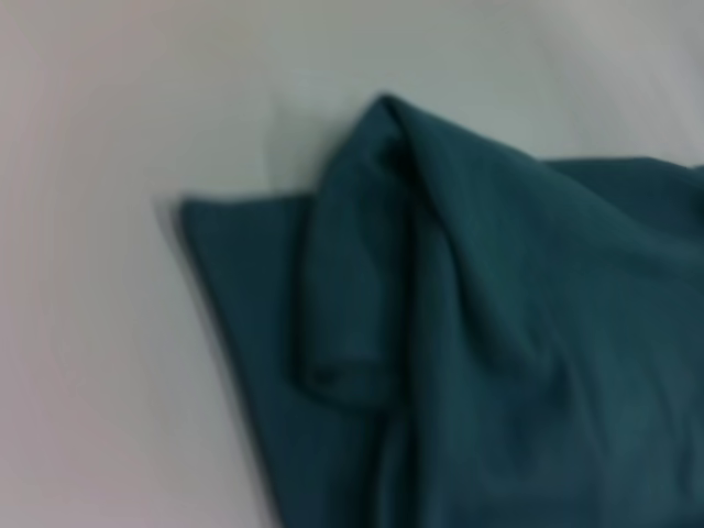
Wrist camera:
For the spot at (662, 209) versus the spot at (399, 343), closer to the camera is the spot at (399, 343).
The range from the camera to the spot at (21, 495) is 20 cm.
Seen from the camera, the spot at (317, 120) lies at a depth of 33 cm.
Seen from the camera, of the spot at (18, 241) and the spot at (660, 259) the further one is the spot at (660, 259).
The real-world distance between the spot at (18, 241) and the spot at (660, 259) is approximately 39 cm.
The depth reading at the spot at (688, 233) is 49 cm.
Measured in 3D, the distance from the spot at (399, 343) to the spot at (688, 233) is 31 cm.
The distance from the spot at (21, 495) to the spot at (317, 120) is 21 cm.
